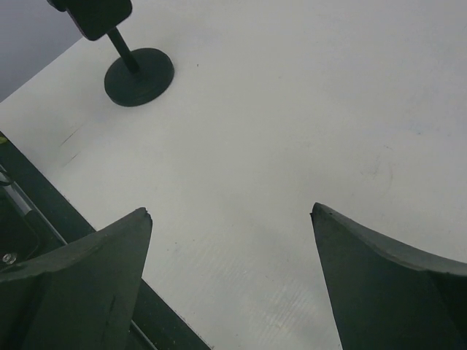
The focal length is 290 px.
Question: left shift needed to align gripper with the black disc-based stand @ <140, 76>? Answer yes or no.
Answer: yes

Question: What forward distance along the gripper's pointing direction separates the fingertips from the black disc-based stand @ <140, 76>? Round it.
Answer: Something like 33 centimeters.

